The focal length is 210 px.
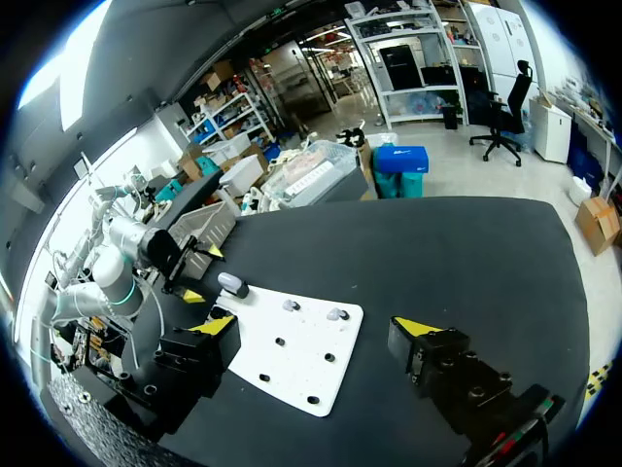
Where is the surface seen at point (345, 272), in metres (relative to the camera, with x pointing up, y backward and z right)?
(-0.045, -0.320, 0.048)

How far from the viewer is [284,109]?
3.160 meters

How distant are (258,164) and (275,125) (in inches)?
71.96

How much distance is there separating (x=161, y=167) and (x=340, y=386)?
5155 millimetres

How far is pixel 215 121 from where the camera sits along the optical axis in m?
3.278

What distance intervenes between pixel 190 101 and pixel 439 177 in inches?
208.74

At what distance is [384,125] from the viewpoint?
8.791 ft

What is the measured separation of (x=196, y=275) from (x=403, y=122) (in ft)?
10.681

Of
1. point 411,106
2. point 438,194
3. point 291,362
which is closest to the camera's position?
point 291,362

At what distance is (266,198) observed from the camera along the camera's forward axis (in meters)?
1.060

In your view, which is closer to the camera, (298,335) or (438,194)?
(298,335)

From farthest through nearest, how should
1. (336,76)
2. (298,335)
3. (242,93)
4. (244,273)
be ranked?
(336,76) > (242,93) > (244,273) > (298,335)

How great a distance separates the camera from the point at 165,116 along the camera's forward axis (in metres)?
3.199

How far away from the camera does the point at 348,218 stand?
0.405 meters

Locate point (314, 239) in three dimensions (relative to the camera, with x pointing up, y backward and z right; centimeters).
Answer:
(0.9, -40.3, -0.2)

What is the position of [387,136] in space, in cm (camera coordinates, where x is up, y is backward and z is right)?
(83.4, -136.3, 55.7)

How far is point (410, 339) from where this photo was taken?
0.075 m

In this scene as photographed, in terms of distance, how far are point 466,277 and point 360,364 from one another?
0.601ft

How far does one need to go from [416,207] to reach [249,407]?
439 mm

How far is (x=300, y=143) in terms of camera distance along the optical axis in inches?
136.95

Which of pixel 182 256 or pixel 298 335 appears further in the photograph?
pixel 182 256

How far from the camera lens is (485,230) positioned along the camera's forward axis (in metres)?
0.250
